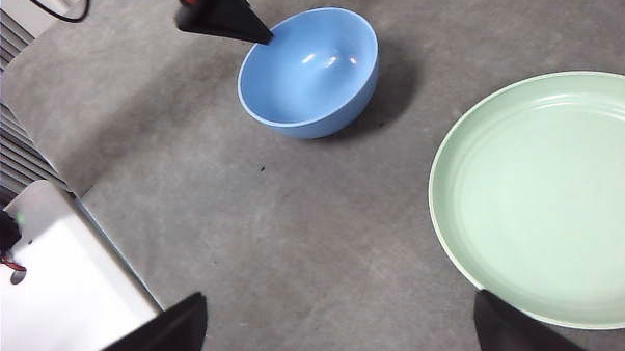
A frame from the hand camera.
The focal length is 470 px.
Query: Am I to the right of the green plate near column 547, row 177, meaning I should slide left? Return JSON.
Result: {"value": false}
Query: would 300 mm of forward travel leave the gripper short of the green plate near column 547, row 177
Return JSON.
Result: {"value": false}
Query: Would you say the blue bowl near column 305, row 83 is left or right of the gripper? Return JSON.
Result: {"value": "left"}
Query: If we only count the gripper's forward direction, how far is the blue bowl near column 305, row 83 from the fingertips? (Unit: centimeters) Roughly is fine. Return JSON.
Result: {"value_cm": 38}
